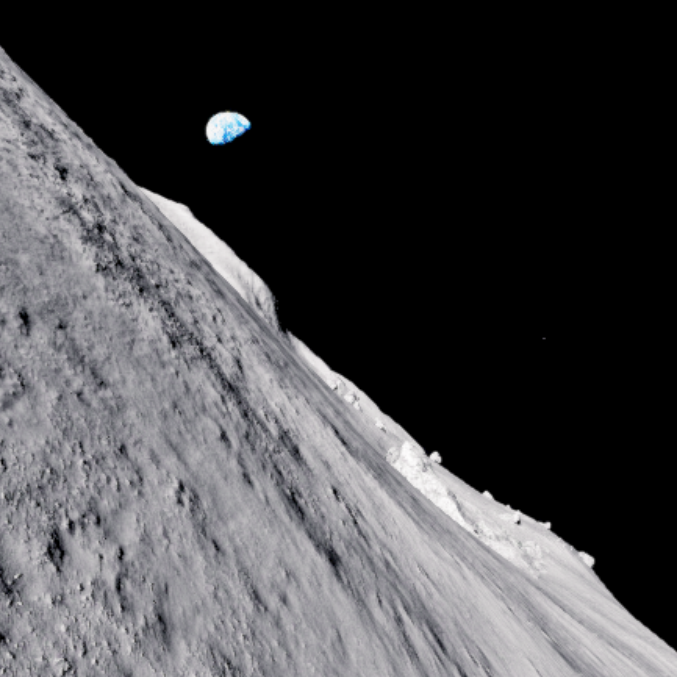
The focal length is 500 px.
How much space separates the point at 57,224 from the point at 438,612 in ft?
68.3

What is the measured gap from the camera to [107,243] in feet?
74.0

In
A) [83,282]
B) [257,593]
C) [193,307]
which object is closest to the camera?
[257,593]

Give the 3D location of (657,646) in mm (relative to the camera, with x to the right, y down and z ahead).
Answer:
(43337, 41179, 71150)

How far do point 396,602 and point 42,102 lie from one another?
55.9m

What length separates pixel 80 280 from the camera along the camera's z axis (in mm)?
15712

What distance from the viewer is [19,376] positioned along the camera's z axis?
30.7 ft

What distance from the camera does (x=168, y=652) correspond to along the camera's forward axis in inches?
303

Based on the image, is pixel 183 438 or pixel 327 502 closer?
pixel 183 438

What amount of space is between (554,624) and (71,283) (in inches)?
1693

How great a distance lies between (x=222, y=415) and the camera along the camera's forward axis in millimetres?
17658

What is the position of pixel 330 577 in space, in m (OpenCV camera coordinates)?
(-0.18, 6.55, 14.80)

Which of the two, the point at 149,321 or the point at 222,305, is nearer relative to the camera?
the point at 149,321

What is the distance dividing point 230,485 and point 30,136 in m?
24.4

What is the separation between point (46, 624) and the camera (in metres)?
6.38

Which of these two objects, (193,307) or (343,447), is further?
(343,447)

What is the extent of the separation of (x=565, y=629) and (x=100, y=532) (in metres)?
45.9

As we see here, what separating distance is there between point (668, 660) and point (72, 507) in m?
84.0

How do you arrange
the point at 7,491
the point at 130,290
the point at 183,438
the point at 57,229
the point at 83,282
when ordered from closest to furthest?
the point at 7,491
the point at 183,438
the point at 83,282
the point at 57,229
the point at 130,290

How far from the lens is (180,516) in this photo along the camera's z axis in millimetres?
10567

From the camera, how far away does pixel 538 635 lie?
33435 millimetres

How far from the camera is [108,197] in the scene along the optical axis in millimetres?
34239

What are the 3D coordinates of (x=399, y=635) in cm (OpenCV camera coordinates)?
(185, 869, 1588)
